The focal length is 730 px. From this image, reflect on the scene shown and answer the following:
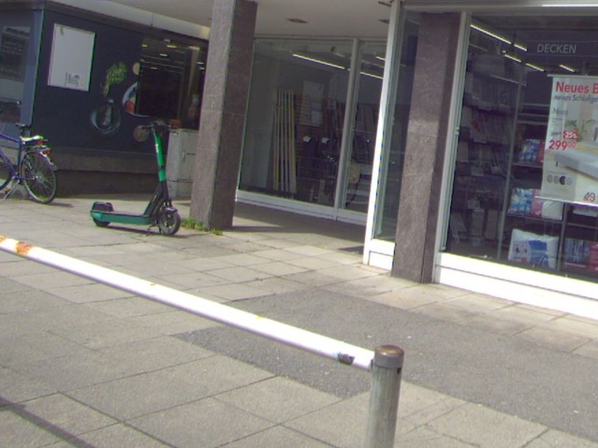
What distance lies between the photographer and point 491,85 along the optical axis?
30.1ft

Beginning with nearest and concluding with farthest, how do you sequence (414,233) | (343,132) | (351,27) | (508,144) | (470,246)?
(414,233)
(470,246)
(508,144)
(351,27)
(343,132)

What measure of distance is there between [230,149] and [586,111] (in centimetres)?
471

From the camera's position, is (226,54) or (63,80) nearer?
(226,54)

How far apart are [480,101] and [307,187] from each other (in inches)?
191

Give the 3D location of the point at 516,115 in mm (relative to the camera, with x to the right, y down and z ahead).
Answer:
(2343, -1127, 7628)

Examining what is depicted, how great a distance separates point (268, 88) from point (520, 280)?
25.2 ft

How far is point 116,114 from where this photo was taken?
12344mm

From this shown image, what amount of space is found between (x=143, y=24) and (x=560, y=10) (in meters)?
7.87

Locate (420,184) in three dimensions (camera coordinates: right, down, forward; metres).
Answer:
(1.23, -0.38, 7.42)

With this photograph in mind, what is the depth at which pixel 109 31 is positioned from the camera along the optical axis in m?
12.0

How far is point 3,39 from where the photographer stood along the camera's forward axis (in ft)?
39.5

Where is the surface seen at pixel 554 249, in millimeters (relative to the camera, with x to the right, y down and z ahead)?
(2679, 286, 7429)

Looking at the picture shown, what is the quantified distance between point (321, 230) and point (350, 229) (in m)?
0.48

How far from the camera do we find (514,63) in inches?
371

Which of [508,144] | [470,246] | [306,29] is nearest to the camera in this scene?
[470,246]

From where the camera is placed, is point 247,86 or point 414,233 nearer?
point 414,233

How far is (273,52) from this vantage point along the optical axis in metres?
13.4

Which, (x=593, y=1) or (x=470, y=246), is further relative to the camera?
(x=470, y=246)

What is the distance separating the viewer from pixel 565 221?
7.30m

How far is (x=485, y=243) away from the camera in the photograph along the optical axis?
8.89m

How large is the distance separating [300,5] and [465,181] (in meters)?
2.95

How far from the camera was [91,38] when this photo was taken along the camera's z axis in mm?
11795
